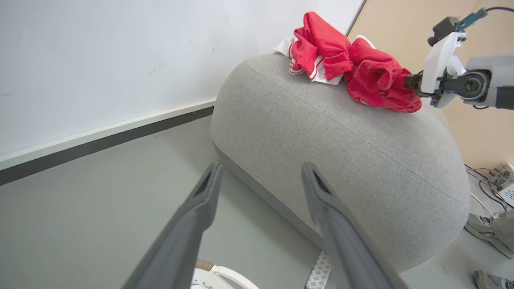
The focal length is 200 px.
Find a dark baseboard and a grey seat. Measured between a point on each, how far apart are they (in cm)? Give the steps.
Dark baseboard: pixel (101, 142), depth ≈ 51.8 cm
Grey seat: pixel (341, 152), depth ≈ 34.7 cm
Gap in the image plane ≈ 57.1 cm
Depth gap = 51.8 - 34.7 = 17.1 cm
Straight-line distance = sqrt(gap in the image plane^2 + depth gap^2) = sqrt(57.1^2 + 17.1^2) = 59.6 cm
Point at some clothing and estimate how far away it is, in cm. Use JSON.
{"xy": [345, 64], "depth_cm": 37.7}
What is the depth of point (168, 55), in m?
0.523
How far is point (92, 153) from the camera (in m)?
0.514
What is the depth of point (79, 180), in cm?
45.2
